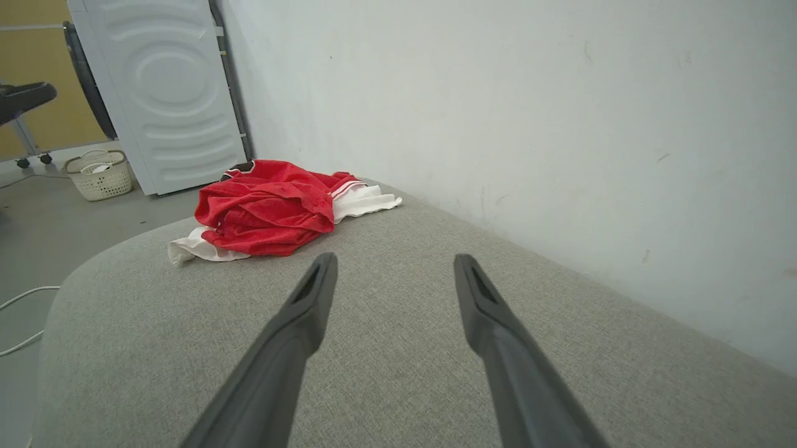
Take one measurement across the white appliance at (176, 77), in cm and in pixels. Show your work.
Actual size ≈ 50.8 cm
Endpoints: (104, 104), (222, 60)
Size in pixels = sqrt((222 - 104)^2 + (104 - 60)^2) = 126 px
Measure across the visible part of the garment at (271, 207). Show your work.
Actual size ≈ 29.0 cm
Endpoints: (194, 215), (396, 196)
Size in pixels = sqrt((396 - 194)^2 + (215 - 196)^2) = 203 px
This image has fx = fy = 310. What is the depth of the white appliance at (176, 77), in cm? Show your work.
Depth = focal length * actual size / size in pixels = 310 * 50.8 / 126 = 125.0 cm
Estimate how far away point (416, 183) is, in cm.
73.0
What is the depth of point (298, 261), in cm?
34.9
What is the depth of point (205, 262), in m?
0.362
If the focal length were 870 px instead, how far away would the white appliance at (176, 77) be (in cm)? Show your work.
Depth = focal length * actual size / size in pixels = 870 * 50.8 / 126 = 350.8 cm
